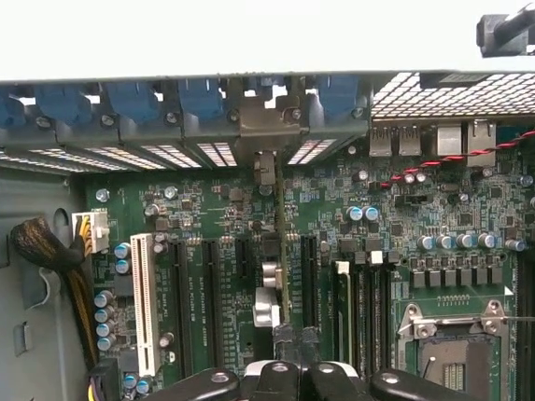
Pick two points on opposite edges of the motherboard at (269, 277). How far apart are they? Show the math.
Actual size ≈ 27.5 cm
Opposite edges: (93, 280), (517, 274)
Size in pixels = sqrt((517 - 93)^2 + (280 - 274)^2) = 424 px
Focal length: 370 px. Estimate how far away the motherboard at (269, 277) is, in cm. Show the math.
Distance = focal length * actual size / size in pixels = 370 * 27.5 / 424 = 24.0 cm
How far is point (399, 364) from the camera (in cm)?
24.0
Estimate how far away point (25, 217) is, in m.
0.177
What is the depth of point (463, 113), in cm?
19.3
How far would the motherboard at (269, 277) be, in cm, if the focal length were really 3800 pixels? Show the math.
Distance = focal length * actual size / size in pixels = 3800 * 27.5 / 424 = 246.5 cm
